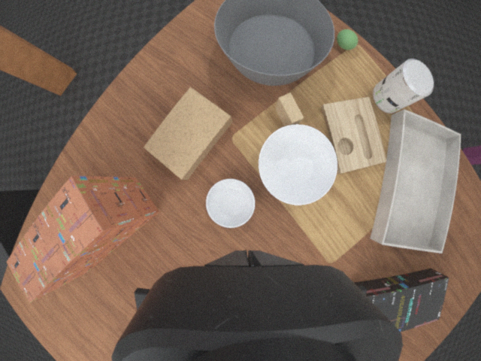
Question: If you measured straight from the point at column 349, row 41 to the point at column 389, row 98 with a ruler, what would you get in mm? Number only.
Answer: 131

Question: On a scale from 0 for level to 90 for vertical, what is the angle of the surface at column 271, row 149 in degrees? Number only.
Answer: 57

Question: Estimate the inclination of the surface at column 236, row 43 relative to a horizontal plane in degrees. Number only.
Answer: 0

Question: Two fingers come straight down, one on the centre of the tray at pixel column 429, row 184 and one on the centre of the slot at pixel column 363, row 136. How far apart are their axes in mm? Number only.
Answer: 156

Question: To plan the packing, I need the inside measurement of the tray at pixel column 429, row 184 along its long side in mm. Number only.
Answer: 238

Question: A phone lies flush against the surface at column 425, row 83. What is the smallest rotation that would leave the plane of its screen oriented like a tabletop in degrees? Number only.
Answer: 0

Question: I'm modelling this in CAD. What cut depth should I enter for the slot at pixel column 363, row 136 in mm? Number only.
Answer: 9

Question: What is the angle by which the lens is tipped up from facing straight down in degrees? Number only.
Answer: 3

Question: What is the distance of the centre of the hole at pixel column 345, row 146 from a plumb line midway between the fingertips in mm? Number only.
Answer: 204

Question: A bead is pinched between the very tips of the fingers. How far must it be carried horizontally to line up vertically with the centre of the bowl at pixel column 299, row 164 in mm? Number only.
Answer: 109

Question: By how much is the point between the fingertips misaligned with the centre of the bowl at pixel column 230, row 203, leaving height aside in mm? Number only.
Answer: 38

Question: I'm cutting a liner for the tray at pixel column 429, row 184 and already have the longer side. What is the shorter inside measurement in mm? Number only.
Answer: 154

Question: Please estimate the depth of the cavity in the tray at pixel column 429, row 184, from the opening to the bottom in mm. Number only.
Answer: 44

